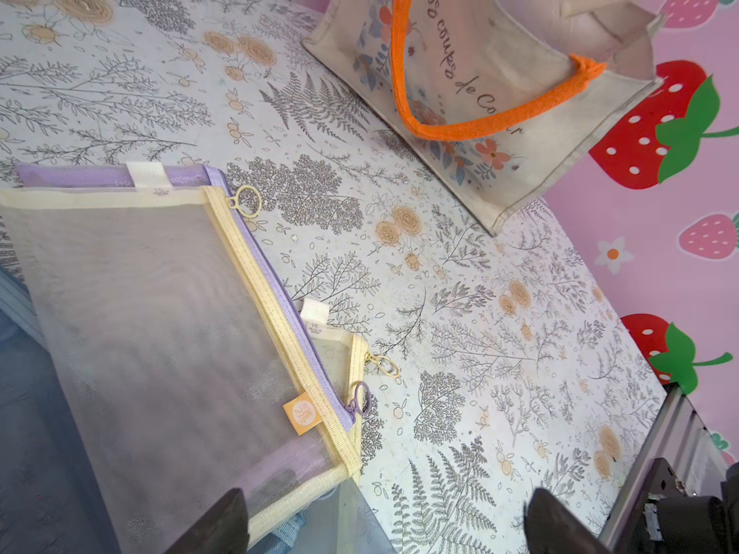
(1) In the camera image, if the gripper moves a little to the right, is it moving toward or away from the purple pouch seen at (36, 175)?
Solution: Away from
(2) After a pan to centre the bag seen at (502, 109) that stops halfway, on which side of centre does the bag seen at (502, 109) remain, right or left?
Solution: Right
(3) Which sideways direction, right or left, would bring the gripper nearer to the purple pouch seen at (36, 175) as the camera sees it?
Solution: Left
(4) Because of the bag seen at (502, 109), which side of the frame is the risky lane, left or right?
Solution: Right
